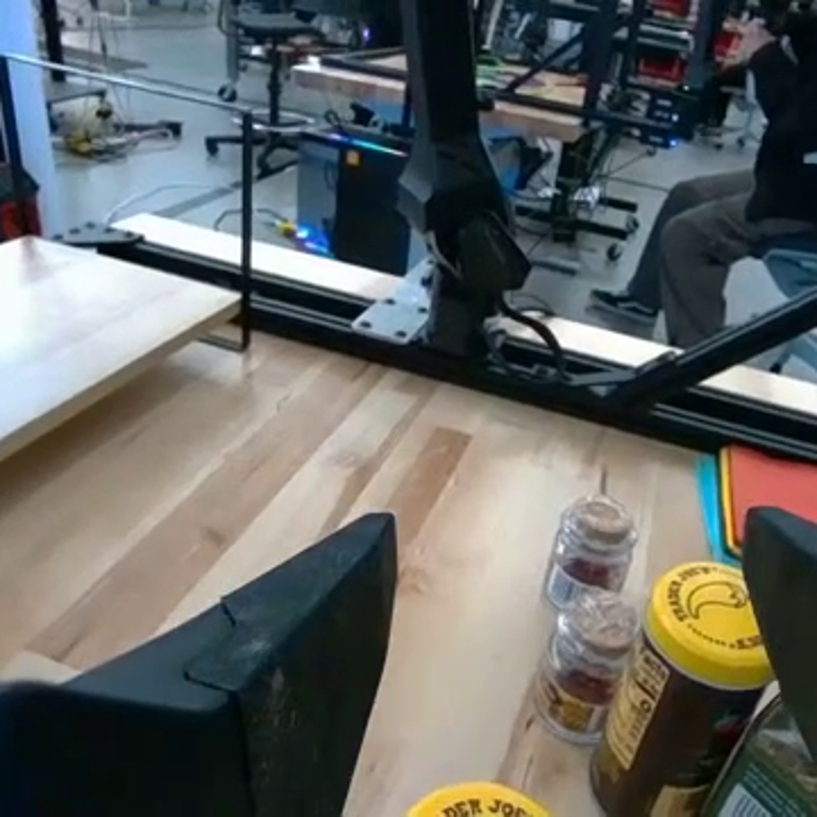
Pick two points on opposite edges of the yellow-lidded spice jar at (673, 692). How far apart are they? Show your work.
Physical size ≈ 4.5 cm
Edge pixels: (624, 675), (748, 720)
Size in the image = sqrt((748 - 624)^2 + (720 - 675)^2) = 132 px
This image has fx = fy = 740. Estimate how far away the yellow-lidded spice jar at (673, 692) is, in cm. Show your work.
Distance = focal length * physical size / size in the image = 740 * 4.5 / 132 = 25.2 cm
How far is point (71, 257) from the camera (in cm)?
56.4
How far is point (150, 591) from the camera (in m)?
0.360
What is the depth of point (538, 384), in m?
0.569
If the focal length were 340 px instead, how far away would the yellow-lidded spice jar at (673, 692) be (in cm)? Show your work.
Distance = focal length * physical size / size in the image = 340 * 4.5 / 132 = 11.6 cm
